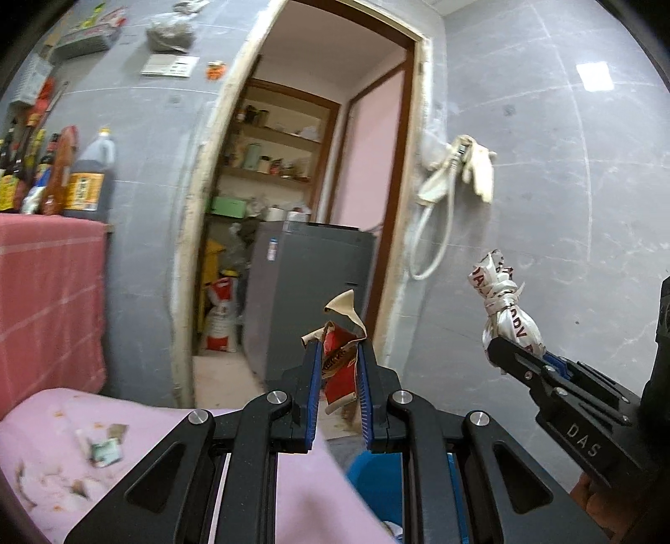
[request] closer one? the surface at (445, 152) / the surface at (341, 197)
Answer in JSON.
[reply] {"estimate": "surface at (445, 152)"}
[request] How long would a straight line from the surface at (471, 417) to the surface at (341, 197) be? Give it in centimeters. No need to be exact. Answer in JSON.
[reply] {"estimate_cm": 183}
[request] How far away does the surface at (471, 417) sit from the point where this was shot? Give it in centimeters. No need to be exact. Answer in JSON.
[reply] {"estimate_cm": 6}
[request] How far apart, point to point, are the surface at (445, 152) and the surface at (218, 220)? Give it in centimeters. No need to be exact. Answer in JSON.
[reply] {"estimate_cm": 141}
